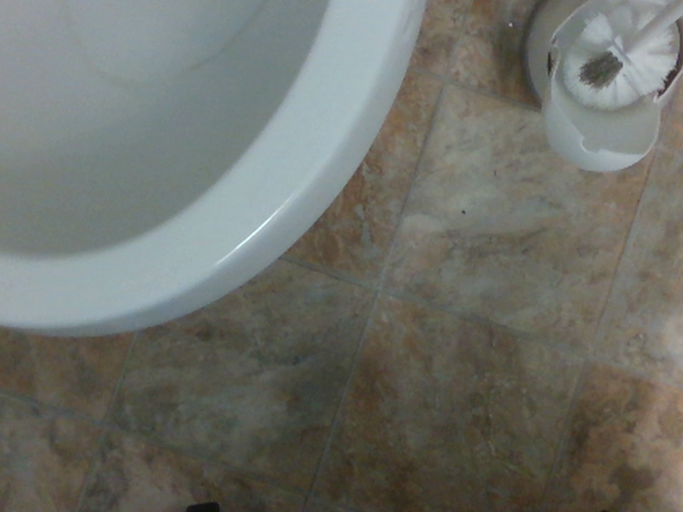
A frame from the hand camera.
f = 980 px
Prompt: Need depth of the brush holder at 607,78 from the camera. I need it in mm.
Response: 763

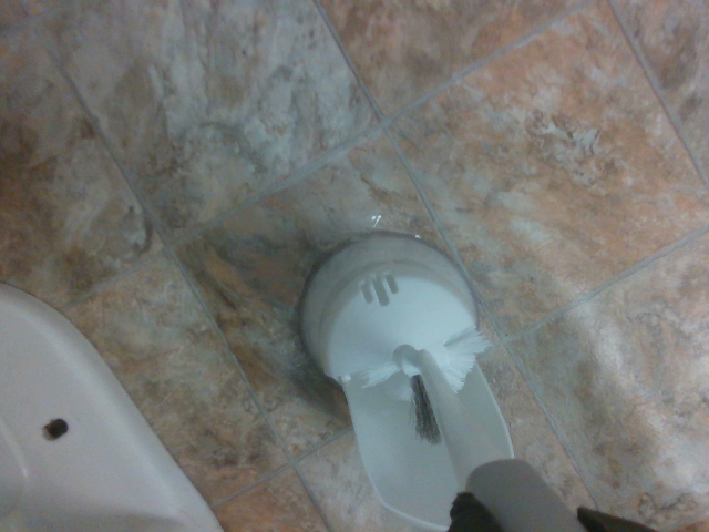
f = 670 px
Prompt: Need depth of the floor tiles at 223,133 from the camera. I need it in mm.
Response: 526

